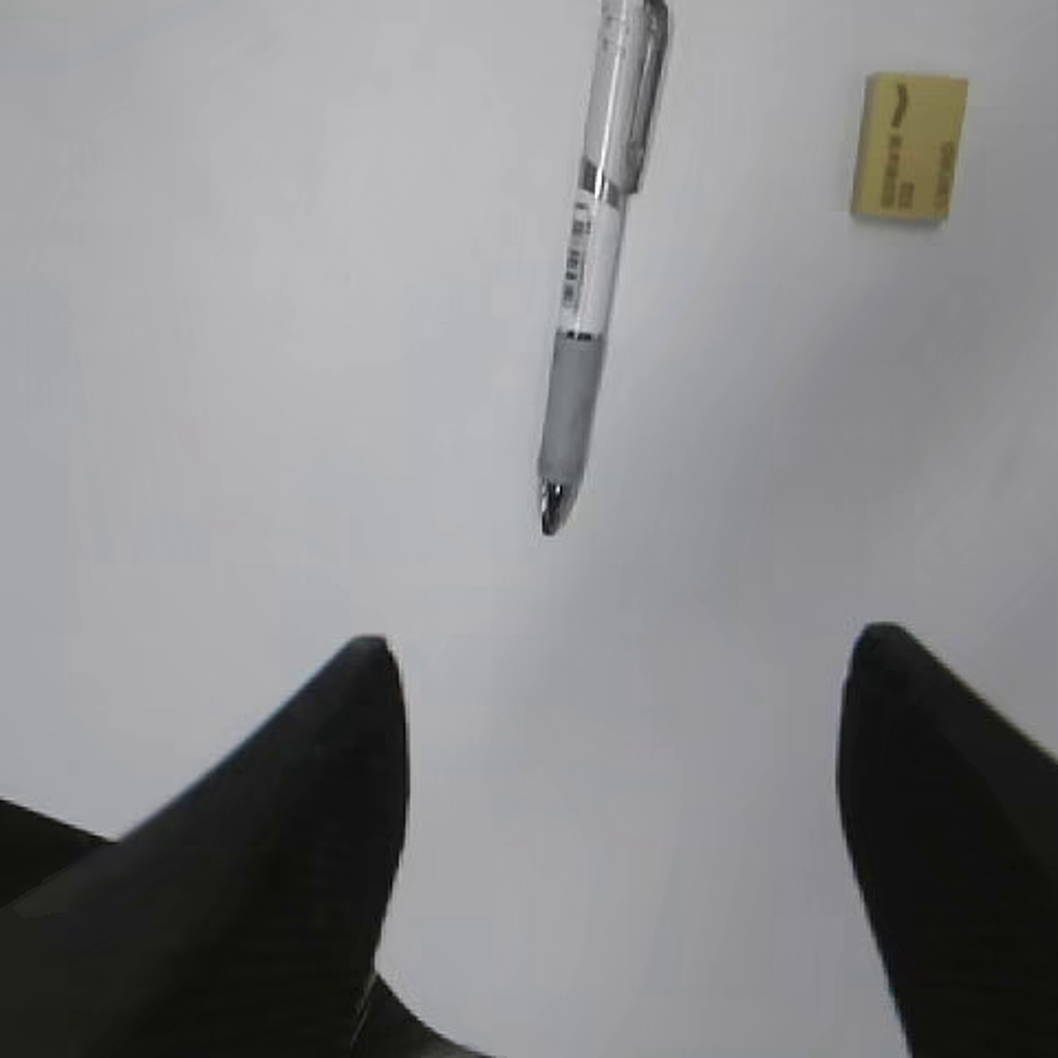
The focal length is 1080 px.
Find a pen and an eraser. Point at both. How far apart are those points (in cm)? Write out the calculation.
Pen: at (620, 45), depth ≈ 23.6 cm
Eraser: at (913, 115), depth ≈ 24.1 cm
Difference in the image plane ≈ 6.6 cm
Depth difference = 24.1 − 23.6 = 0.5 cm
Total distance = √(difference in the image plane² + depth difference²) = √(6.6² + 0.5²) = 6.6 cm
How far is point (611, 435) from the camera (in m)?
0.27
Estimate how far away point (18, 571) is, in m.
0.28
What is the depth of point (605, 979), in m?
0.33
